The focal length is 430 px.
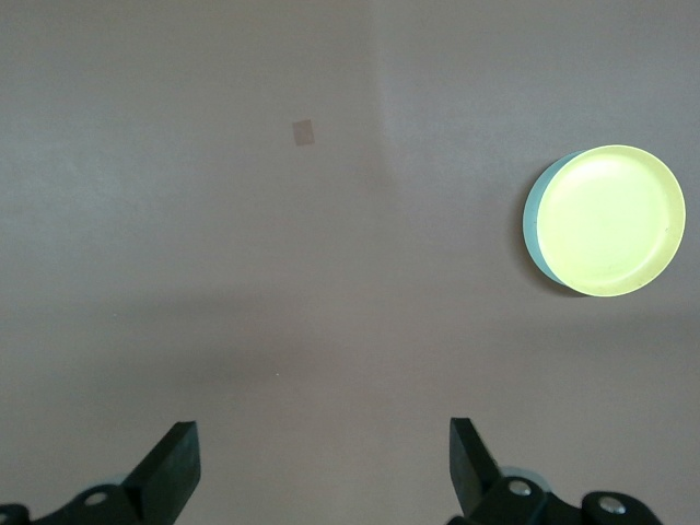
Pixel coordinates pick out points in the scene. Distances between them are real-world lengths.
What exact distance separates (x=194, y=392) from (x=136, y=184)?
0.283m

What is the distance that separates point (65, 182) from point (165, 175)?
0.422 feet

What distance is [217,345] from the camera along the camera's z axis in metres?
0.562

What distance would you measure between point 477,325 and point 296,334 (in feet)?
0.787

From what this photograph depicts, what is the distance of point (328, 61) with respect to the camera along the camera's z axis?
51.8 cm

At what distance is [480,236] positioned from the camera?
549mm

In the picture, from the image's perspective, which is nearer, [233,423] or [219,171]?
[219,171]

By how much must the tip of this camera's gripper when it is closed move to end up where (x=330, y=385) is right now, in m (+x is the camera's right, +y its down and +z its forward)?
(-0.020, 0.097, 0.407)

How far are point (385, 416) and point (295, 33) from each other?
0.506m

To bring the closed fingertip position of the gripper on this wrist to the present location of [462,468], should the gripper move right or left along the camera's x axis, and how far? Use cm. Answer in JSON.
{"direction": "right", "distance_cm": 4.4}

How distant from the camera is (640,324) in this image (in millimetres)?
567

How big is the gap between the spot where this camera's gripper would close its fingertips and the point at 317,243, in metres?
0.395

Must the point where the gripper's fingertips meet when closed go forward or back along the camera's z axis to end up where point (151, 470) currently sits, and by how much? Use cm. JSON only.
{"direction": "back", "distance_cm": 4.8}

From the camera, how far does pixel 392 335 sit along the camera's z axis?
564 millimetres

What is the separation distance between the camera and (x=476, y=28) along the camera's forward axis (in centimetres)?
51.5

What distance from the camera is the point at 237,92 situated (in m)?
0.521

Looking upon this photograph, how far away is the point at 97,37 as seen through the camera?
510mm

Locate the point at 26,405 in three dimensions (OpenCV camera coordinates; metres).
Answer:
(-0.443, 0.187, 0.570)

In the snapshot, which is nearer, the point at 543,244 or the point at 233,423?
the point at 543,244

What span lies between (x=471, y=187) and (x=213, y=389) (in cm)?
43.3

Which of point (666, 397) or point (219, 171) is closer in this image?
point (219, 171)

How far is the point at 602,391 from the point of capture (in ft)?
1.896

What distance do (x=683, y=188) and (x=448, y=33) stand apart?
362mm

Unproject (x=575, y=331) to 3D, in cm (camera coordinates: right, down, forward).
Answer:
(29.9, 8.7, 56.7)

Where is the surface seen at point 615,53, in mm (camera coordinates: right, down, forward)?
(325, -266, 521)
